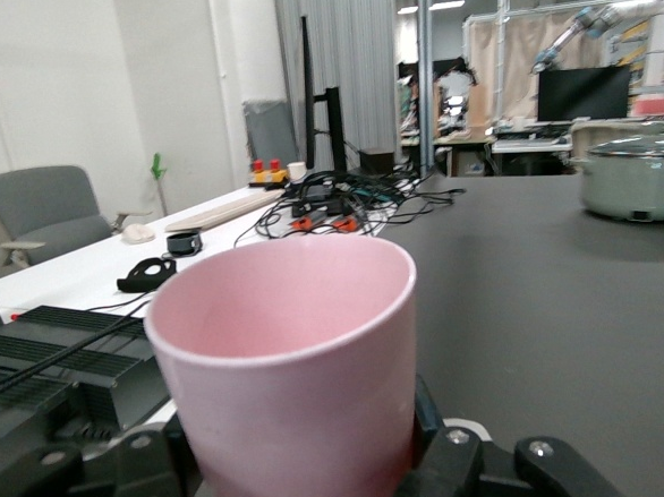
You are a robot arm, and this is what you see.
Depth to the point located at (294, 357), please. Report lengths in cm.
7.7 cm
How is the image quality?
Fairly bright, slightly soft and grainy.
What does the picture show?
A robot gripper holds a pink cup in front of a white table with tangled cables and a grey table with a pot on it, in a lab-like room.
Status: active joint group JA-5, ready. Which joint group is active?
The active joint group is JA-5.
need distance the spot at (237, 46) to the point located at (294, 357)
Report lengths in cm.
255.4 cm
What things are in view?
Pink cup, black gripper, cables, pot, grey chair, monitors, tables, robot arm.
